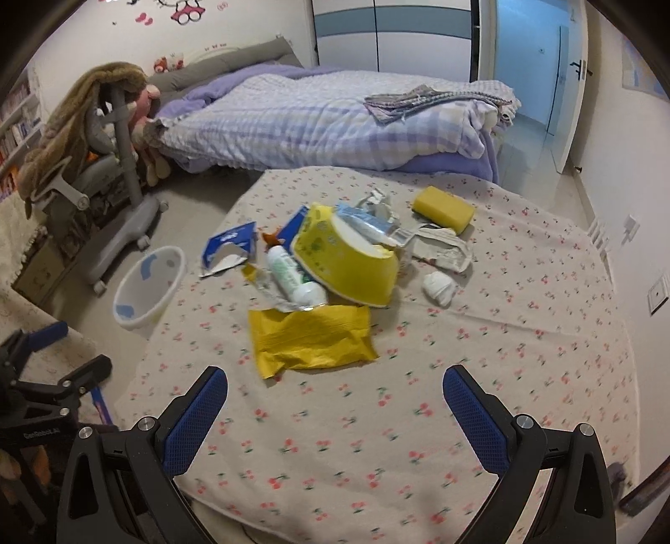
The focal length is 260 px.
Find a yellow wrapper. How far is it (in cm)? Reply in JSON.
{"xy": [326, 337], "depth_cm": 25.0}
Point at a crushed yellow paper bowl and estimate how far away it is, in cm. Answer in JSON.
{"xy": [359, 270], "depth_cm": 24.7}
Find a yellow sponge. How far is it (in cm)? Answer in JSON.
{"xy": [447, 210], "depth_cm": 34.3}
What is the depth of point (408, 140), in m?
0.387
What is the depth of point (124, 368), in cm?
59.6
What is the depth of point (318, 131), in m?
0.533
